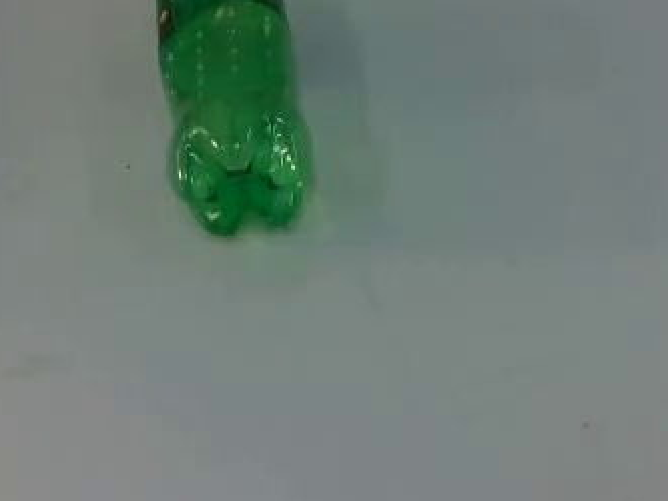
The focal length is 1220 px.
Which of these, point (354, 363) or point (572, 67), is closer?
point (354, 363)

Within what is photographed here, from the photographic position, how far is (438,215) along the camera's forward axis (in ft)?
1.764

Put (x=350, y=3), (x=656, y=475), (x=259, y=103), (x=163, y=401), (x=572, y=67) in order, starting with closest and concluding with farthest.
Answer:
1. (x=656, y=475)
2. (x=163, y=401)
3. (x=259, y=103)
4. (x=572, y=67)
5. (x=350, y=3)

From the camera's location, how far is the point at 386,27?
2.070 feet

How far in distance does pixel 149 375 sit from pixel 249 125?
0.114 metres

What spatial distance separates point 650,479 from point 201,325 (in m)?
0.188

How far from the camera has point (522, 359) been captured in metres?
0.482

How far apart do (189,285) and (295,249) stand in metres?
0.049

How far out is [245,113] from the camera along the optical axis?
51.8cm

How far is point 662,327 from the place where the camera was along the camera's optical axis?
0.487m

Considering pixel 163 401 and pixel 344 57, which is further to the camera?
pixel 344 57

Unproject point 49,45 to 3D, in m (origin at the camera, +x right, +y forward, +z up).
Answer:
(-0.149, 0.642, 0.108)

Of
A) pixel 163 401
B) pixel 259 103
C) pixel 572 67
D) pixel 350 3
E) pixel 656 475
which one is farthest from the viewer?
pixel 350 3

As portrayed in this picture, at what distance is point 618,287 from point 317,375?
5.07 inches

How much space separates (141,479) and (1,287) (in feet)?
0.405

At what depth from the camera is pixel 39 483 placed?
0.458 metres

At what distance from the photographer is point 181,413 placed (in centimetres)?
47.5

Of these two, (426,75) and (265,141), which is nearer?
(265,141)

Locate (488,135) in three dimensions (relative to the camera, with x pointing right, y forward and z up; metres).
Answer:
(0.072, 0.571, 0.054)

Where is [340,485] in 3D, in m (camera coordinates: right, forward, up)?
(0.002, 0.448, -0.087)

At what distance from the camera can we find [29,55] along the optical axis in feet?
2.092

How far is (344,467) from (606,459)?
9.6 cm

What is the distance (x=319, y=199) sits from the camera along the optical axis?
55.0 centimetres
